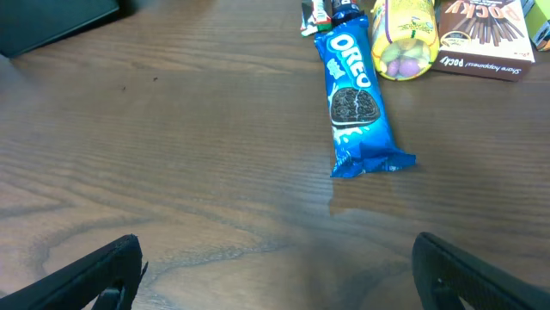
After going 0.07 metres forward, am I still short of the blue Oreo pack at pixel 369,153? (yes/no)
Yes
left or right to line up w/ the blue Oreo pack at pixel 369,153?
Going by the photo, right.
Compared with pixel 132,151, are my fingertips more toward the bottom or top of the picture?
The fingertips are closer to the bottom edge than pixel 132,151.
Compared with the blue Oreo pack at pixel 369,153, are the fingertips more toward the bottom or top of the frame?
The fingertips are closer to the bottom edge than the blue Oreo pack at pixel 369,153.
